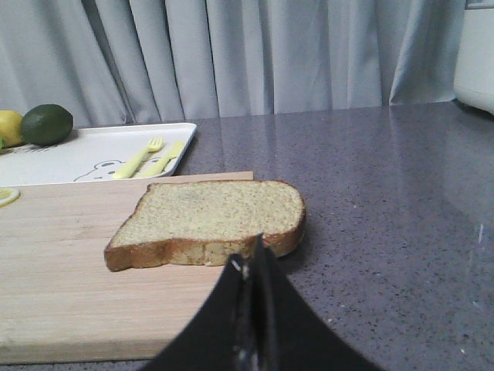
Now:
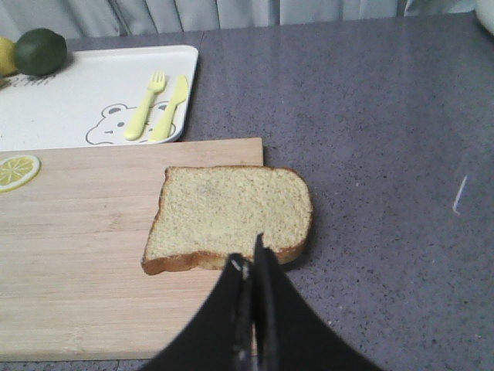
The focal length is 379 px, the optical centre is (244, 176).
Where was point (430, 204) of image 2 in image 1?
[437, 219]
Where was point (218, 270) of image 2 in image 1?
[196, 265]
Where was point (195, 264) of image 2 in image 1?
[168, 258]
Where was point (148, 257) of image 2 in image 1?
[113, 245]
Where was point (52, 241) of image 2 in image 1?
[10, 248]
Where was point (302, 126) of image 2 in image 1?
[295, 169]
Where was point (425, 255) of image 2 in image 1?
[439, 258]
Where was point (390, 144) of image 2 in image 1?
[386, 179]
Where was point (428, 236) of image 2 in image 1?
[440, 243]
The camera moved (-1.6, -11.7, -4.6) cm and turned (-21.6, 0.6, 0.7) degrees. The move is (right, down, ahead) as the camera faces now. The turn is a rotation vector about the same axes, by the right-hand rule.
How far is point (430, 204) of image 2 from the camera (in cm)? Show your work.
In image 1: (437, 219)
Lens distortion: small
Corrected for the turn = (437, 219) rotated by (21.6, -0.6, -0.7) degrees = (437, 71)
Shift in y = 71 − 204 = -133 px
Pixels from centre = 71 − 176 = -105 px
Depth = (focal length × move down − pixels from centre × move ahead) / shift = (379 × (-11.7) − (-105) × (-4.6)) / (-133) = (-4434.3 − 483) / (-133) = -4917.3 / (-133) = 37.0 cm
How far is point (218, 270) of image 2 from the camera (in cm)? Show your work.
In image 1: (196, 265)
Lens distortion: small
Corrected for the turn = (196, 265) rotated by (21.6, -0.6, -0.7) degrees = (193, 121)
Shift in y = 121 − 270 = -149 px
Pixels from centre = 121 − 176 = -55 px
Depth = (focal length × move down − pixels from centre × move ahead) / shift = (379 × (-11.7) − (-55) × (-4.6)) / (-149) = (-4434.3 − 253) / (-149) = -4687.3 / (-149) = 31.5 cm
